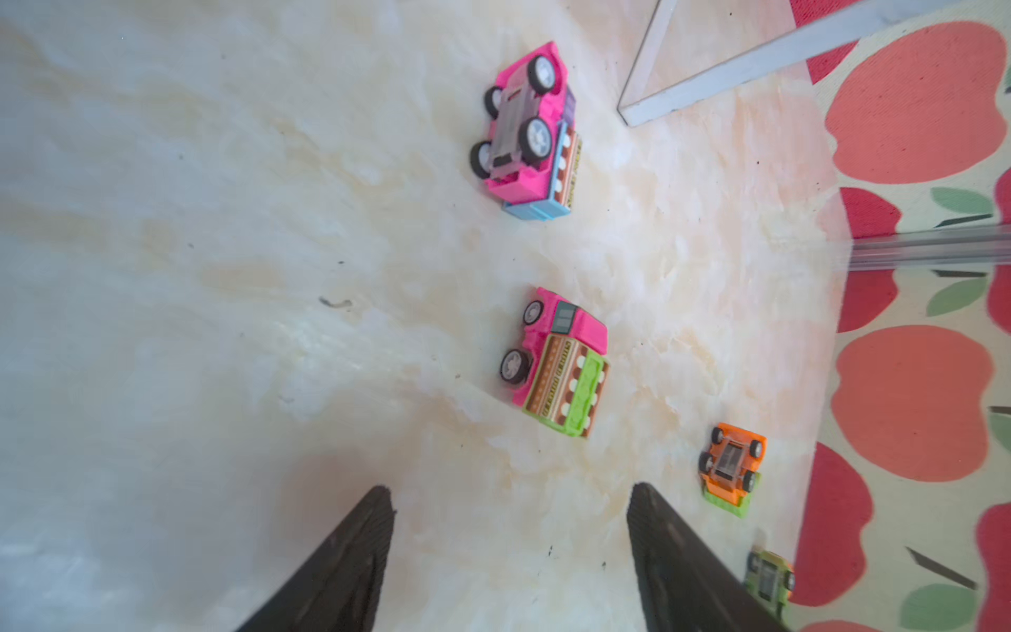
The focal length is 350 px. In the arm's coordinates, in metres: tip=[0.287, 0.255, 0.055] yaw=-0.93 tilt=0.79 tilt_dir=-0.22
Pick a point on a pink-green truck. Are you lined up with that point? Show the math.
Pink-green truck: at (564, 364)
Where the gripper would land if lowered vertically: (434, 451)
Gap right in the image ~ 0.036 m
Gap up in the image ~ 0.031 m
Image right, in the arm's axes = (cos(yaw), sin(yaw)) = (cos(-0.93), sin(-0.93)) = (0.598, -0.802)
Image up, in the arm's axes = (-sin(yaw), cos(yaw)) = (0.802, 0.598)
Move = gap right * image right + gap up * image up = 0.036 * (0.598, -0.802) + 0.031 * (0.802, 0.598) = (0.046, -0.010) m
Goal = tip + move = (0.287, 0.255) + (0.046, -0.010) = (0.333, 0.245) m
Distance to move = sqrt(0.046**2 + (-0.010)**2) = 0.047 m
Lined up (within 0.02 m)? 0.047 >= 0.02, so no
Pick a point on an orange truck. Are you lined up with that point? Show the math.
Orange truck: at (731, 468)
Where the gripper would land if lowered vertically: (434, 451)
Gap right in the image ~ 0.215 m
Gap up in the image ~ -0.050 m
Image right, in the arm's axes = (cos(yaw), sin(yaw)) = (cos(-0.93), sin(-0.93)) = (0.598, -0.802)
Image up, in the arm's axes = (-sin(yaw), cos(yaw)) = (0.802, 0.598)
Move = gap right * image right + gap up * image up = 0.215 * (0.598, -0.802) + (-0.050) * (0.802, 0.598) = (0.088, -0.202) m
Goal = tip + move = (0.287, 0.255) + (0.088, -0.202) = (0.375, 0.053) m
Distance to move = sqrt(0.088**2 + (-0.202)**2) = 0.220 m
Lined up (within 0.02 m)? 0.220 >= 0.02, so no
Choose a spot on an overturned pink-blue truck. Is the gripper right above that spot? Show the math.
Overturned pink-blue truck: at (525, 137)
Where the gripper would land if lowered vertically: (434, 451)
Gap right in the image ~ 0.016 m
Gap up in the image ~ 0.103 m
Image right, in the arm's axes = (cos(yaw), sin(yaw)) = (cos(-0.93), sin(-0.93)) = (0.598, -0.802)
Image up, in the arm's axes = (-sin(yaw), cos(yaw)) = (0.802, 0.598)
Move = gap right * image right + gap up * image up = 0.016 * (0.598, -0.802) + 0.103 * (0.802, 0.598) = (0.092, 0.049) m
Goal = tip + move = (0.287, 0.255) + (0.092, 0.049) = (0.379, 0.304) m
Distance to move = sqrt(0.092**2 + 0.049**2) = 0.104 m
Lined up (within 0.02 m)? 0.104 >= 0.02, so no
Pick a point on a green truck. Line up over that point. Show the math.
Green truck: at (769, 581)
Where the gripper would land if lowered vertically: (434, 451)
Gap right in the image ~ 0.304 m
Gap up in the image ~ -0.162 m
Image right, in the arm's axes = (cos(yaw), sin(yaw)) = (cos(-0.93), sin(-0.93)) = (0.598, -0.802)
Image up, in the arm's axes = (-sin(yaw), cos(yaw)) = (0.802, 0.598)
Move = gap right * image right + gap up * image up = 0.304 * (0.598, -0.802) + (-0.162) * (0.802, 0.598) = (0.052, -0.341) m
Goal = tip + move = (0.287, 0.255) + (0.052, -0.341) = (0.339, -0.086) m
Distance to move = sqrt(0.052**2 + (-0.341)**2) = 0.345 m
Already lined up (within 0.02 m)? 0.345 >= 0.02, so no
